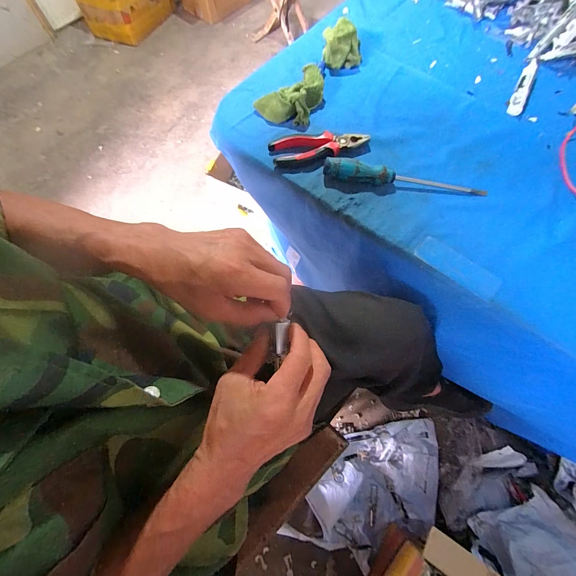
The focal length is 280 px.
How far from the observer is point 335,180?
0.43 metres

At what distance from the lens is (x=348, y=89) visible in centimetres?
52.2

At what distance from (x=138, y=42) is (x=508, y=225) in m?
2.16

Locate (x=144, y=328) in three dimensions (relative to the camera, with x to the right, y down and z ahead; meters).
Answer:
(-0.159, 0.045, 0.308)

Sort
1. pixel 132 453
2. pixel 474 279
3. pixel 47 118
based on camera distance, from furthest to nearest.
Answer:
pixel 47 118 > pixel 474 279 > pixel 132 453

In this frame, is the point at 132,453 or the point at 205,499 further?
the point at 132,453

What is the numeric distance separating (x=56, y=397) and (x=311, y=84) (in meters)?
0.55

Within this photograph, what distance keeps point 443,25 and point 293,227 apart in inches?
21.80

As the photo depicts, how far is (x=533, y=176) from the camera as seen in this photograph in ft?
1.46

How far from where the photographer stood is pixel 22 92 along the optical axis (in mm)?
1444

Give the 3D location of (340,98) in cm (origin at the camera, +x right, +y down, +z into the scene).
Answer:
(9.6, -34.6, 51.1)

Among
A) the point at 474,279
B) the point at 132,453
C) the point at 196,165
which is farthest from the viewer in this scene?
the point at 196,165

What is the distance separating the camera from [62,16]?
1574mm

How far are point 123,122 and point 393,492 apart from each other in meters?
1.89

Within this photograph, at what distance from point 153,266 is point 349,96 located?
1.603ft

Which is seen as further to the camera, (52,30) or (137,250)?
(52,30)

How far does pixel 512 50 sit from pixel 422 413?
3.068 feet

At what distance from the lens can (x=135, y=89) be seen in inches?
57.25

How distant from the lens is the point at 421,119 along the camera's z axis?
0.49 metres

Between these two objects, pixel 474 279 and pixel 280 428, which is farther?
pixel 474 279

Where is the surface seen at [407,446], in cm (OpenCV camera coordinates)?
(36.4, 48.1, 84.9)

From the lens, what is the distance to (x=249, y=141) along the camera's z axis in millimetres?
470

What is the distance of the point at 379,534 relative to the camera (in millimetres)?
754
